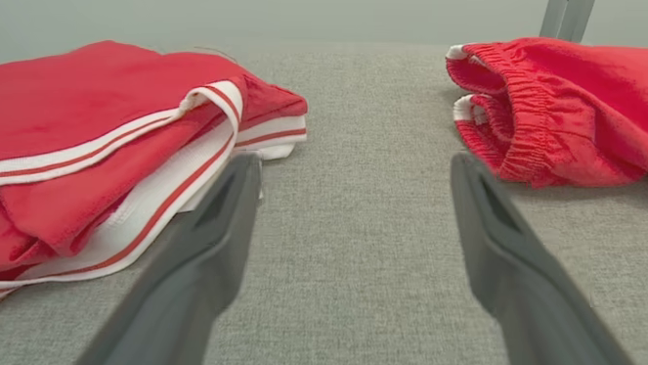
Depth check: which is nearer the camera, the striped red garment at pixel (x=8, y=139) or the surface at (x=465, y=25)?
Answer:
the striped red garment at pixel (x=8, y=139)
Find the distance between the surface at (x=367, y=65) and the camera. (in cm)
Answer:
39.8 cm
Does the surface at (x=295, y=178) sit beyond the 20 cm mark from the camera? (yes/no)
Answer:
yes
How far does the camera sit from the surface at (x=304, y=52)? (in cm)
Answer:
42.1 cm
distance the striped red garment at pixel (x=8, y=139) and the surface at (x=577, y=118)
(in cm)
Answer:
28.3 cm
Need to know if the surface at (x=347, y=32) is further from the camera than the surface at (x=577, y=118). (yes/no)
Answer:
yes
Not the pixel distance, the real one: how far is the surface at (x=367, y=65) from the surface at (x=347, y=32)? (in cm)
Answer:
38.1 cm
